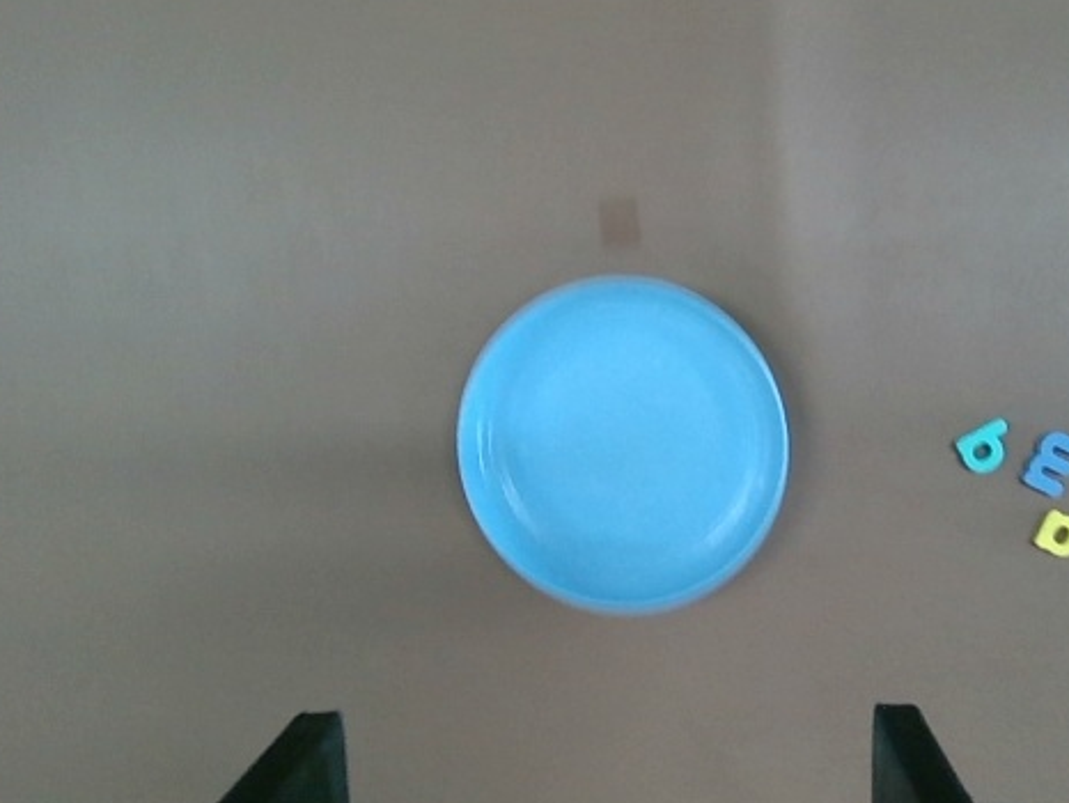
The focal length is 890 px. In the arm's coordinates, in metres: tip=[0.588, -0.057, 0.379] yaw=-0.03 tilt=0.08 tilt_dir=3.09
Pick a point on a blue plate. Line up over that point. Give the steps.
Blue plate: pixel (620, 443)
Spot straight below the gripper: (707, 436)
Error right in the picture ≈ -0.053 m
Error up in the picture ≈ -0.005 m
Picture right, in the arm's axes = (cos(yaw), sin(yaw)) = (cos(-0.03), sin(-0.03)) = (1.000, -0.030)
Picture up, in the arm's axes = (-sin(yaw), cos(yaw)) = (0.030, 1.000)
Move = error right × picture right + error up × picture up = -0.053 × (1.000, -0.030) + (-0.005) × (0.030, 1.000) = (-0.053, -0.003) m
Target = tip + move = (0.588, -0.057) + (-0.053, -0.003) = (0.535, -0.060) m
Length of the move = √((-0.053)² + (-0.003)²) = 0.053 m
Already lined up (within 0.02 m)? 0.053 ≥ 0.02, so no
